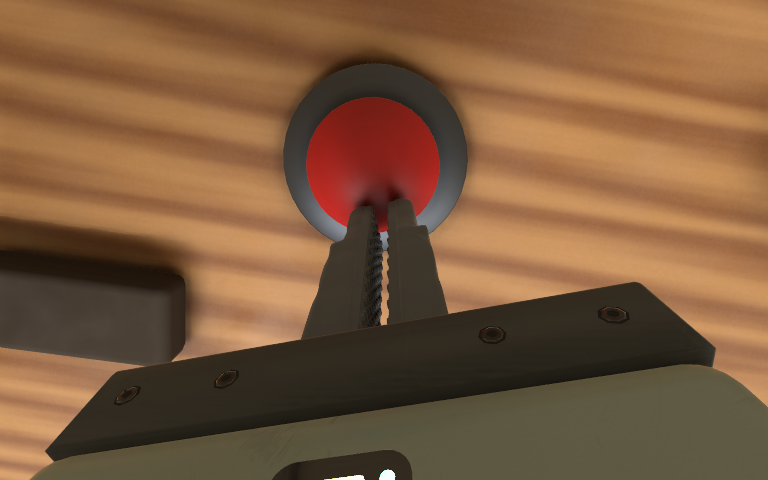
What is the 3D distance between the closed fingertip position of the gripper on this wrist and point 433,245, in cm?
7.2

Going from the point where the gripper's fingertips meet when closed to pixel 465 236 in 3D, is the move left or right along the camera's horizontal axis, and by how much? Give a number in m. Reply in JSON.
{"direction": "right", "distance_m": 0.053}

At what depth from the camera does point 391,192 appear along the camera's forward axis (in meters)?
0.177

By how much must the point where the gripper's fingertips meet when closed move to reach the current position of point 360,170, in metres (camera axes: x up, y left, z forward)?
(0.025, 0.012, -0.011)

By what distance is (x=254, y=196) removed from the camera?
24.2cm

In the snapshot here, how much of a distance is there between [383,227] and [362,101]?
63 mm

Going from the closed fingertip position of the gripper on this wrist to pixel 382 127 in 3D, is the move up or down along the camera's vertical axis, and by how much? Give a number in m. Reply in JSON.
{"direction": "up", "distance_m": 0.045}

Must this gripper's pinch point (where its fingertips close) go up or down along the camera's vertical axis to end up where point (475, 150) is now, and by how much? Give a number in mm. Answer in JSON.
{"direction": "up", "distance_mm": 48}

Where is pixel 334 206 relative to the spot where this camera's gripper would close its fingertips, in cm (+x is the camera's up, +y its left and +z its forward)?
(1.0, 2.6, 0.4)

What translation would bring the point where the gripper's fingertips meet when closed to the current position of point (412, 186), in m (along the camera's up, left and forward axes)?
(0.019, -0.013, -0.003)

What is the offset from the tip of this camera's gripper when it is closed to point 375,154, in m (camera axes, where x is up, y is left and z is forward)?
(0.032, 0.005, -0.013)

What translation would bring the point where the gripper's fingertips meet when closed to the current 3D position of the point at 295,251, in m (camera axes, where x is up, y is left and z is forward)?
(-0.015, 0.060, 0.066)

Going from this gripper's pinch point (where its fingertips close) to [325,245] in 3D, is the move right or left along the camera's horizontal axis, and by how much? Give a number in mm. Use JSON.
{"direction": "left", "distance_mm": 39}

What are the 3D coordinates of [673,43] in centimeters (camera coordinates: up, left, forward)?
(11.2, -16.6, 21.6)

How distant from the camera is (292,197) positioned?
23.0cm

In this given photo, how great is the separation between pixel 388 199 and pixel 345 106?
50 mm

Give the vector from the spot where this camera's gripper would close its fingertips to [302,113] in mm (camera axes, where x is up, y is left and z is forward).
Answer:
(65, 47, 29)

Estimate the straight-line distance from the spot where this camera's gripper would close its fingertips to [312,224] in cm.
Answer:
6.6

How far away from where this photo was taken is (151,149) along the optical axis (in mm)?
235

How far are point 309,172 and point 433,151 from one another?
0.206ft
